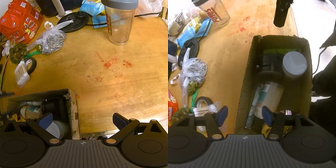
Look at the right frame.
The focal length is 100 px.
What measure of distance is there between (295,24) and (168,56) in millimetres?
544

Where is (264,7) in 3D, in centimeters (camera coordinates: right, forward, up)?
(6.1, 32.1, 33.3)

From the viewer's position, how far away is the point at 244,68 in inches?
11.02

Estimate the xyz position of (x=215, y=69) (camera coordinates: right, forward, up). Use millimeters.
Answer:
(-124, 305, 48)

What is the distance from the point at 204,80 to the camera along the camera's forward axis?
303 millimetres

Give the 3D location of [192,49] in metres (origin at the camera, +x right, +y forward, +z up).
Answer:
(-0.254, 0.337, 0.153)

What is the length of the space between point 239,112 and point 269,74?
0.097 meters

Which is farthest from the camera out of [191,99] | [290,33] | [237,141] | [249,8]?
[249,8]

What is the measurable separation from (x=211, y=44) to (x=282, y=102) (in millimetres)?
332

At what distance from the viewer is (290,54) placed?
0.606ft

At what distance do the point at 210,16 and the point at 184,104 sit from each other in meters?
0.347

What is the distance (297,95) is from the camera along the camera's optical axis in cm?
22.4

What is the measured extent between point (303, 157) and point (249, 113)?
20.1cm

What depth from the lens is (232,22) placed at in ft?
1.113

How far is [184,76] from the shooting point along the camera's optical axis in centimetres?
28.0

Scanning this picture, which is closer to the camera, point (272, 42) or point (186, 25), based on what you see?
point (272, 42)

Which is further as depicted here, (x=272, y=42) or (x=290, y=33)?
(x=290, y=33)

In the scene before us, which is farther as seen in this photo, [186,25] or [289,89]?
[186,25]

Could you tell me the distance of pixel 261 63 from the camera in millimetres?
205

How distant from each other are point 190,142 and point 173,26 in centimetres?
67.2

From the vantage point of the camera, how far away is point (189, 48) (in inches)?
12.48

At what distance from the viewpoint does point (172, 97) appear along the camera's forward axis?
31.4cm

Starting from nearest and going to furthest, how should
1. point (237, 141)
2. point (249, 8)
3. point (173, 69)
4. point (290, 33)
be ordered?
point (237, 141) < point (290, 33) < point (249, 8) < point (173, 69)
